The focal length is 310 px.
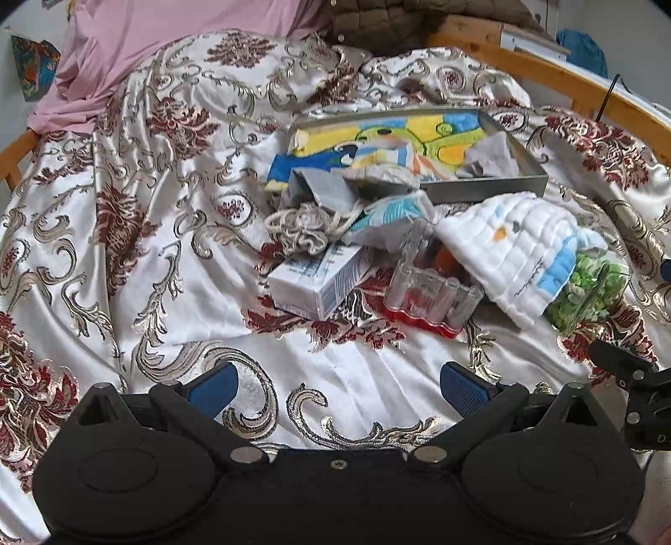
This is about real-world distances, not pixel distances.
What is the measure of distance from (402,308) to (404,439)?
116 mm

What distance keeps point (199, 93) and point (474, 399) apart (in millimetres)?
692

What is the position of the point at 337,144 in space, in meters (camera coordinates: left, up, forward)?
(0.004, 0.247, 0.498)

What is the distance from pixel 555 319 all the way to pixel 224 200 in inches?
16.53

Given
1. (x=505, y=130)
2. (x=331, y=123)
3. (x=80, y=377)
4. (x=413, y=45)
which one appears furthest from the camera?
(x=413, y=45)

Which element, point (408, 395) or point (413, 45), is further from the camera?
point (413, 45)

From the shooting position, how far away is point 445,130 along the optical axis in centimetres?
48.7

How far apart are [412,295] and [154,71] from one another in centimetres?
77.7

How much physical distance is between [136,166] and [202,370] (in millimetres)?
411

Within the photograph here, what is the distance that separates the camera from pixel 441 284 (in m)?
0.24

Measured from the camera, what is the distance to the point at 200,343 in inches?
8.94

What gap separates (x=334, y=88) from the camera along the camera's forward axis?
63.4 centimetres

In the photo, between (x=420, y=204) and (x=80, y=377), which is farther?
(x=420, y=204)

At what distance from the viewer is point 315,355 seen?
22.6cm

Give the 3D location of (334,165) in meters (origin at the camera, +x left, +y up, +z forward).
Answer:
(0.009, 0.186, 0.450)

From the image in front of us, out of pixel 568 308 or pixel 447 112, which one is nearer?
pixel 568 308

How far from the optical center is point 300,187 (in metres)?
0.28

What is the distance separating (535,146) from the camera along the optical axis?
41.5 cm

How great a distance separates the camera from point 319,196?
265mm

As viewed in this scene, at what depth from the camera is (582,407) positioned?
71mm

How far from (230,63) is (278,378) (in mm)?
707

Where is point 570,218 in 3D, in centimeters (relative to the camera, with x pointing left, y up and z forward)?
(-20.0, 6.1, 21.3)

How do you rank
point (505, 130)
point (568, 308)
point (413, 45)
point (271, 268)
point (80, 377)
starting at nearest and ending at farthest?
point (80, 377)
point (568, 308)
point (271, 268)
point (505, 130)
point (413, 45)
